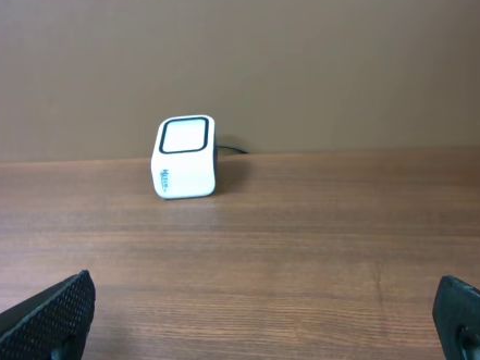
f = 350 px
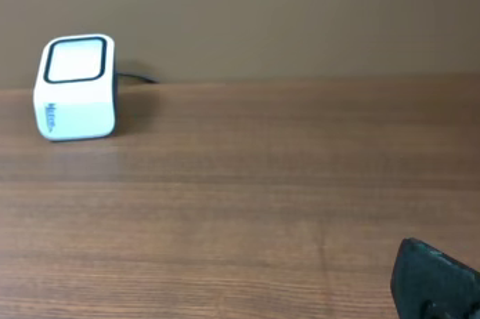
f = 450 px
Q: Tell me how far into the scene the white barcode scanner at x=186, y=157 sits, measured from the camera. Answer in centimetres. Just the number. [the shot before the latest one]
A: 50.4
